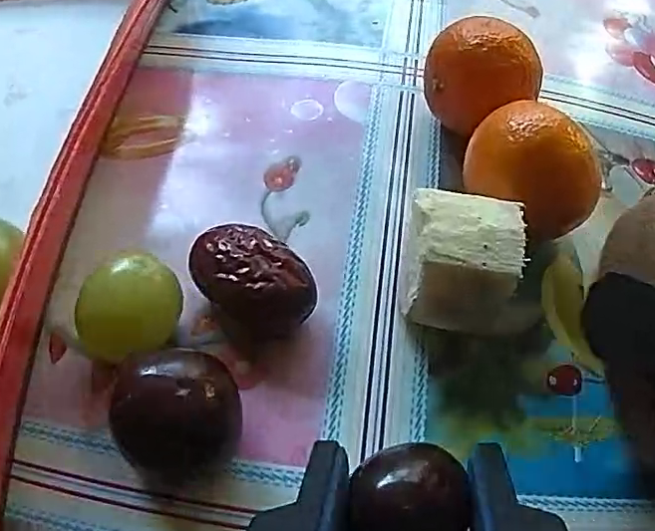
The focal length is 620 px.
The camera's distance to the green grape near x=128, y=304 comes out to 12.5 cm.
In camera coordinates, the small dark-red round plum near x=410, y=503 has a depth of 10.0 cm.
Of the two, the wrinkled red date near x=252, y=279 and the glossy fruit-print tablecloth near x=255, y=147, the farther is the glossy fruit-print tablecloth.
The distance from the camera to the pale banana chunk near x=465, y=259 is 12.2 cm.
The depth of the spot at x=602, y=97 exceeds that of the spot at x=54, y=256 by 6.3 cm.
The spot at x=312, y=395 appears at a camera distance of 13.3 cm.
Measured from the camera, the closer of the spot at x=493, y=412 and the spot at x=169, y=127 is the spot at x=493, y=412.
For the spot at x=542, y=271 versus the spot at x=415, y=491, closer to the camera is the spot at x=415, y=491.
